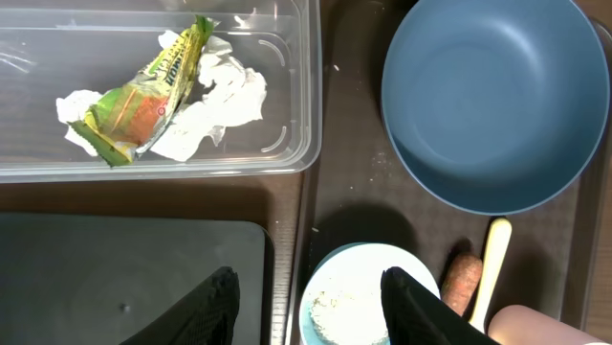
**Question:** For alignment with the light blue cup at column 356, row 255, is a left correction of the hand required? Yes or no?
**Answer:** No

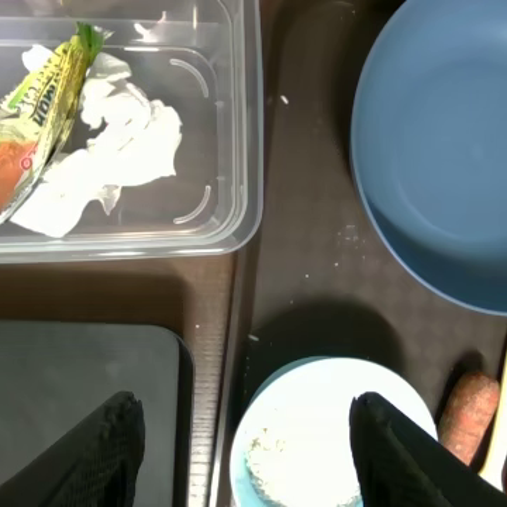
**Question:** For alignment with the black tray at column 330, row 300, is a left correction of the hand required? Yes or no?
**Answer:** No

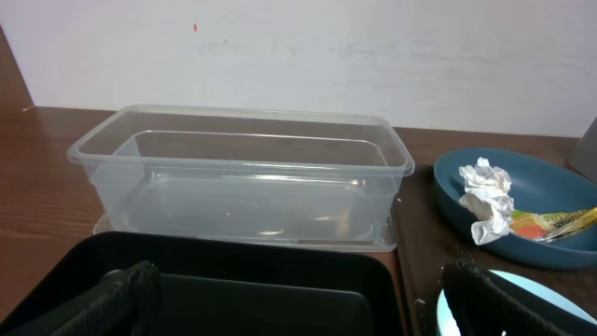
**Question:** For alignment with the black tray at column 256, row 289, is a left correction of the hand required? Yes or no?
**Answer:** Yes

